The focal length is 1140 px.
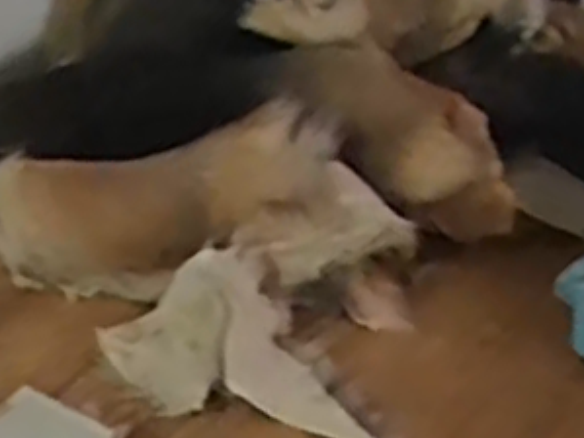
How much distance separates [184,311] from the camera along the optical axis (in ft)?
2.605

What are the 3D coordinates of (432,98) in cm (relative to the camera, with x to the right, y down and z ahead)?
(11.4, -9.7, 91.5)

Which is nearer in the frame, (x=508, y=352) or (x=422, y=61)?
(x=508, y=352)

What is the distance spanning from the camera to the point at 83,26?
3.306 ft

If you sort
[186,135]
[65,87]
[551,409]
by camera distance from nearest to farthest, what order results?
1. [551,409]
2. [186,135]
3. [65,87]

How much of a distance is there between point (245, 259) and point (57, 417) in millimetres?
192

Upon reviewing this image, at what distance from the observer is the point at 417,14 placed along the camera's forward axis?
96.4 cm

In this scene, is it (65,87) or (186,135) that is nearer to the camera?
(186,135)

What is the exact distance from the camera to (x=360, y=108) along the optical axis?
0.906 m

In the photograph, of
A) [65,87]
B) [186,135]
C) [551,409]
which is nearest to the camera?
[551,409]

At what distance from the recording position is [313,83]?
2.975 ft

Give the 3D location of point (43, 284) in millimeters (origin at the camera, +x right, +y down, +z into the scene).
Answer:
(-182, 48, 855)

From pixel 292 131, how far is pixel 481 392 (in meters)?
0.241

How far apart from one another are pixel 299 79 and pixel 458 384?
0.286m

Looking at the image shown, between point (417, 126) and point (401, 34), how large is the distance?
11.3 centimetres

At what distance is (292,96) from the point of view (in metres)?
0.869

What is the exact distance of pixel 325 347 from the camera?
2.556ft

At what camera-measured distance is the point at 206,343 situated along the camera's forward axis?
29.66 inches

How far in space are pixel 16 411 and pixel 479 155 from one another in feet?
1.401

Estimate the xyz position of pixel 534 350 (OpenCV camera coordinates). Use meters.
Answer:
(0.168, 0.092, 0.792)

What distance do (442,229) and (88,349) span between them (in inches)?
11.41

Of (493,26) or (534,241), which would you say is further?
(493,26)

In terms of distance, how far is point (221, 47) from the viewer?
3.084 feet
